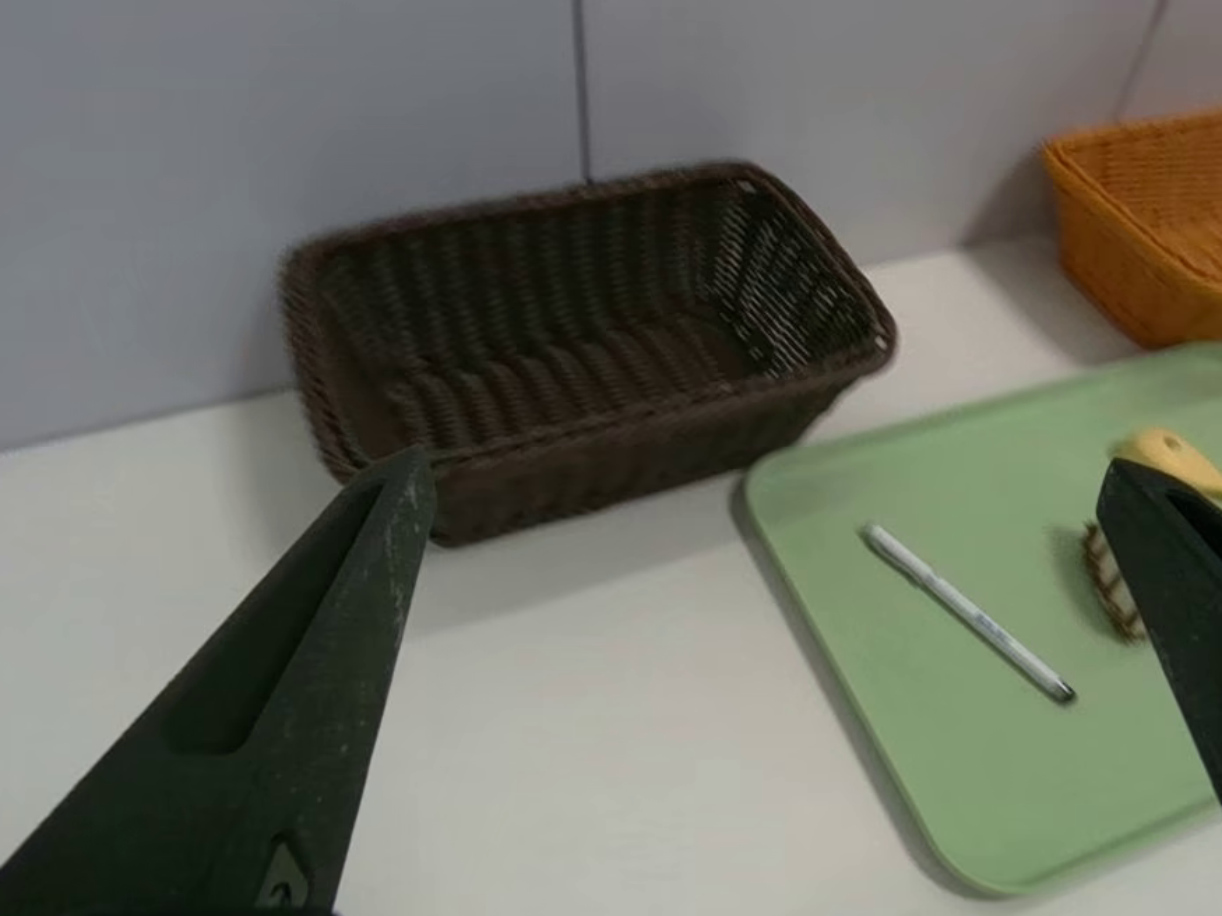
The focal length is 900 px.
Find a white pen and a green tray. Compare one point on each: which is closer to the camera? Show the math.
White pen: pixel (884, 546), depth: about 49.6 cm
Green tray: pixel (1039, 784), depth: about 41.7 cm
Comparison: 41.7 < 49.6
Closer to the camera: green tray
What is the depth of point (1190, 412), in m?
0.58
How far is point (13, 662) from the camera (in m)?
0.44
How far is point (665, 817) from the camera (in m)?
0.40
